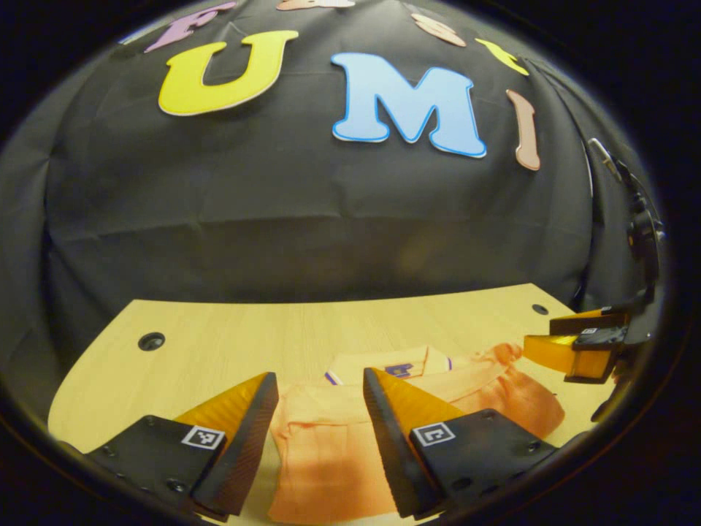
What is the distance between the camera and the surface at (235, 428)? Roughly 2.6 inches
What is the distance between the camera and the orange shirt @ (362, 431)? Roughly 7.6 inches
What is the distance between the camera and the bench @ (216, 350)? Roughly 11.9 inches
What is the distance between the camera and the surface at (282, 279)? Roughly 19.8 inches
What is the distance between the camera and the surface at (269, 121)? Roughly 14.9 inches
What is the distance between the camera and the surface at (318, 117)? Roughly 15.7 inches
